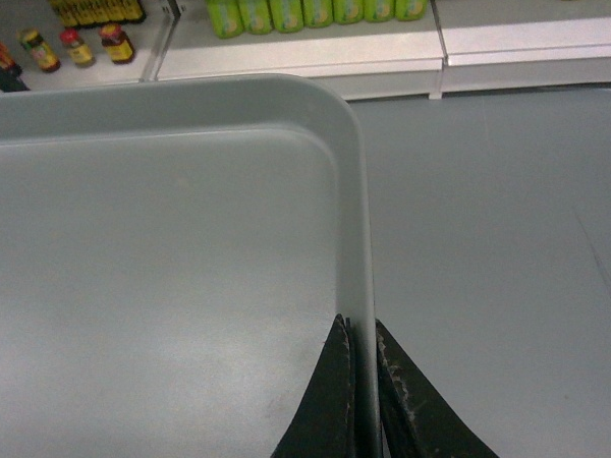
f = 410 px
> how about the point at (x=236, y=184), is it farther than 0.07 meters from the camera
yes
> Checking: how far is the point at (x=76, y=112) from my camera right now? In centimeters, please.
about 14.5 centimeters
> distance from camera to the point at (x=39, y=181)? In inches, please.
about 5.7 inches
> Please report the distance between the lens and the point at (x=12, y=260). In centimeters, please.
about 12.8 centimeters
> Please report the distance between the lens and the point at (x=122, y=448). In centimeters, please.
about 9.6 centimeters
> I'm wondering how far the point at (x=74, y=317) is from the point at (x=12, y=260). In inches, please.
about 1.3 inches
